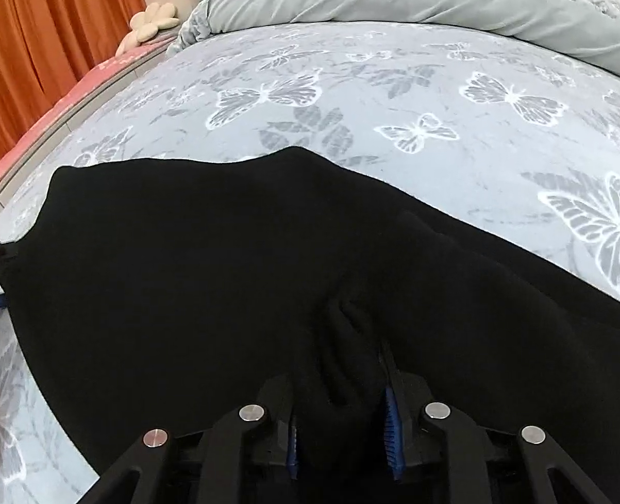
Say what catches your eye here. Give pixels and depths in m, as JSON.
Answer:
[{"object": "wide bed", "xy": [442, 97], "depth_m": 0.288}, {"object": "black pants", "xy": [184, 262], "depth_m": 0.173}]

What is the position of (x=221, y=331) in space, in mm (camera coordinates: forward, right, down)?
(141, -41, 36)

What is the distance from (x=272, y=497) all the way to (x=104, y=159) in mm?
446

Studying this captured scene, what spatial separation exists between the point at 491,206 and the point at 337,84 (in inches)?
9.81

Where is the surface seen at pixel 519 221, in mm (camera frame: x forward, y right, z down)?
(170, 131, -21)

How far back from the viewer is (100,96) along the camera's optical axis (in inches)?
47.21

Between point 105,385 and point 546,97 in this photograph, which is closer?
point 105,385

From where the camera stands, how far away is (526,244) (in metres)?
0.159

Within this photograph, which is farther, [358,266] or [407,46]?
[407,46]

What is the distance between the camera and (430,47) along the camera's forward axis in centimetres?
41.4

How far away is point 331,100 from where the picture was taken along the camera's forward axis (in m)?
0.315

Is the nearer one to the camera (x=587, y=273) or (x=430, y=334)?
(x=430, y=334)

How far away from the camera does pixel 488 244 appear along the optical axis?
14.3cm

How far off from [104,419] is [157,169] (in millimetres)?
190

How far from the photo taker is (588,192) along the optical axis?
174 mm

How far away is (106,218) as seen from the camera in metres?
0.211

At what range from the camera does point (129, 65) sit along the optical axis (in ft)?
4.197
